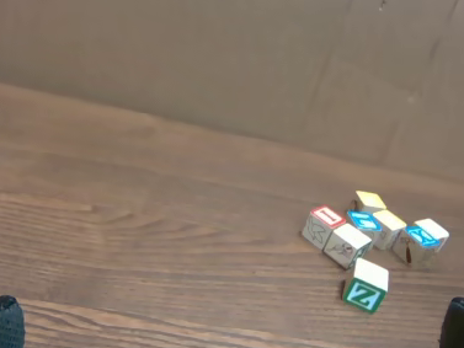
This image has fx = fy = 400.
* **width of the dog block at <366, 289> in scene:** 1.2 inches
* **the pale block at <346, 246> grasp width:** 1.3 inches
